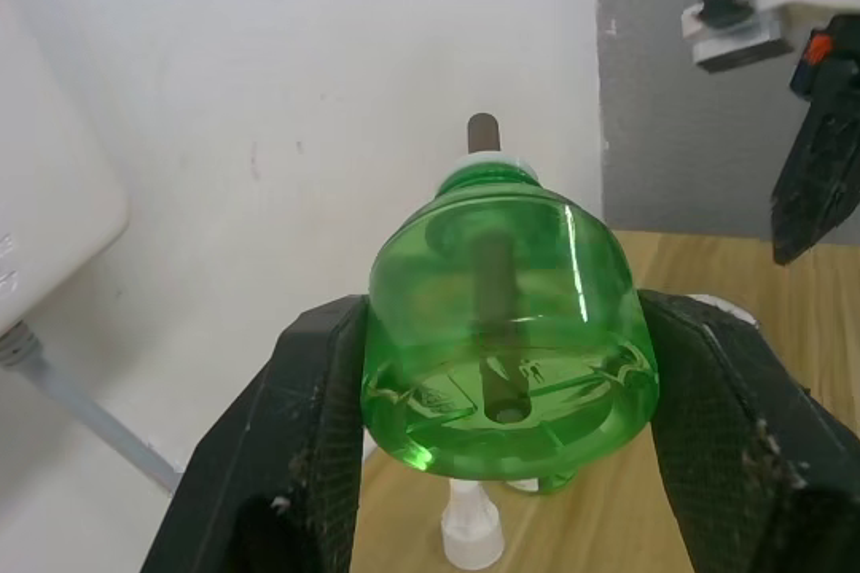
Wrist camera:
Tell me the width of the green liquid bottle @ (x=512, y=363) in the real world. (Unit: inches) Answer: Something like 1.5 inches.
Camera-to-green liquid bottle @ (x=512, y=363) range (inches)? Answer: It's roughly 3.2 inches from the lens.
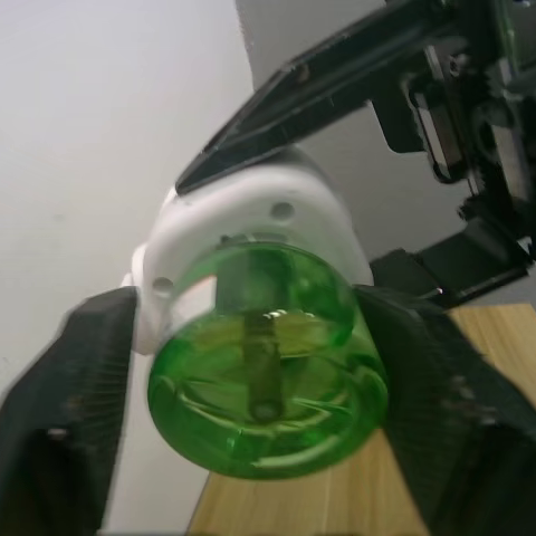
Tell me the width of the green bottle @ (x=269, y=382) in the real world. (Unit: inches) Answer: Something like 1.6 inches.
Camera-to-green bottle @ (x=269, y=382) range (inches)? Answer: It's roughly 3.1 inches from the lens.
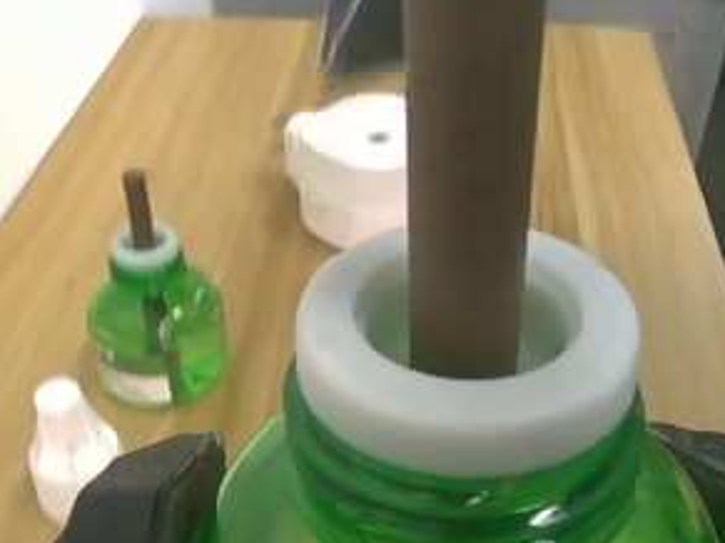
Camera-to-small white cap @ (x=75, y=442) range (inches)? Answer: It's roughly 10.7 inches from the lens.
